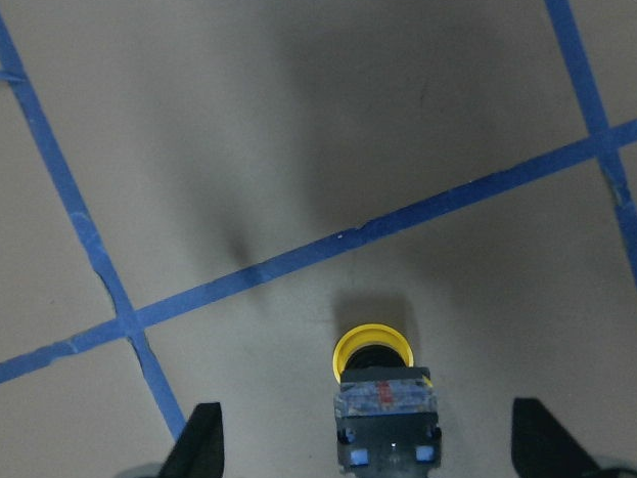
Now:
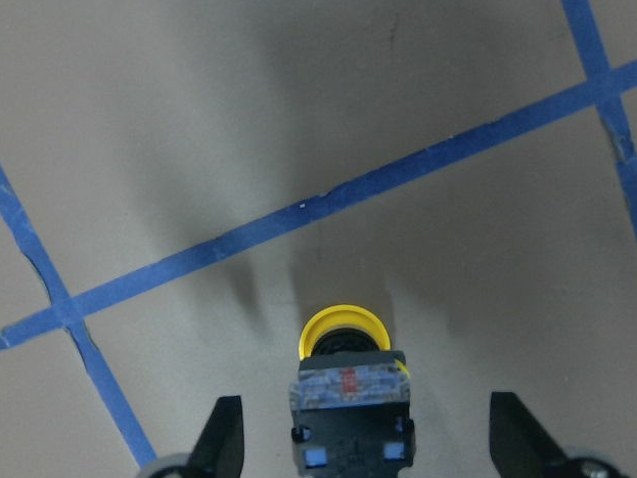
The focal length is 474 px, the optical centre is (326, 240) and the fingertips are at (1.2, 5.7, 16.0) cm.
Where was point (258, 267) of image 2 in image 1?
[298, 289]
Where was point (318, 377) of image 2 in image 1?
[358, 388]
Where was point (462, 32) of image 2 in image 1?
[482, 94]
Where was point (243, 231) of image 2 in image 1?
[287, 257]
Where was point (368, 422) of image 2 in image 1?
[402, 429]
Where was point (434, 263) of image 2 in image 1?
[453, 290]
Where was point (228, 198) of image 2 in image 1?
[275, 227]
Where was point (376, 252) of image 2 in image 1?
[403, 278]
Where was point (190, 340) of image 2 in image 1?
[237, 351]
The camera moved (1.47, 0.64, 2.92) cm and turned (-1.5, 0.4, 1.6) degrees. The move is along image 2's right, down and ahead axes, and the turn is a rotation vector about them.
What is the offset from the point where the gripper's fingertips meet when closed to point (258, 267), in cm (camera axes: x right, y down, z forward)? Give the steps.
Same point in image 1: (298, 289)
Lens distortion: small
Corrected for the turn = (298, 289) rotated by (1.5, -0.4, -1.6) degrees = (296, 277)
Disparity in x = 296 − 258 = 38 px
Pixels from centre = 296 − 326 = -30 px
Depth = (focal length × move right − pixels from centre × move ahead) / disparity = (474 × 1.47 − (-30) × 2.92) / 38 = (696.78 − (-87.6)) / 38 = 784.38 / 38 = 20.6 cm
Right of the camera = (x − centre x) × depth / focal length = (258 − 326) × 20.6 / 474 = -3.0 cm
Down from the camera = (y − centre y) × depth / focal length = (267 − 240) × 20.6 / 474 = 1.2 cm
Offset = (right, down, depth) − fingertips = (-3.0, 1.2, 20.6) − (1.2, 5.7, 16.0) = (-4.2, -4.5, 4.6) cm
Between the fingers? no
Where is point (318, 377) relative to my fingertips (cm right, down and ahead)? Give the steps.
Same point in image 1: (358, 388)
Lens distortion: small
Corrected for the turn = (358, 388) rotated by (1.5, -0.4, -1.6) degrees = (358, 374)
Disparity in x = 358 − 318 = 40 px
Pixels from centre = 358 − 326 = 32 px
Depth = (focal length × move right − pixels from centre × move ahead) / disparity = (474 × 1.47 − 32 × 2.92) / 40 = (696.78 − 93.44) / 40 = 603.34 / 40 = 15.1 cm
Right of the camera = (x − centre x) × depth / focal length = (318 − 326) × 15.1 / 474 = -0.3 cm
Down from the camera = (y − centre y) × depth / focal length = (377 − 240) × 15.1 / 474 = 4.4 cm
Offset = (right, down, depth) − fingertips = (-0.3, 4.4, 15.1) − (1.2, 5.7, 16.0) = (-1.5, -1.3, -0.9) cm
Between the fingers? maybe
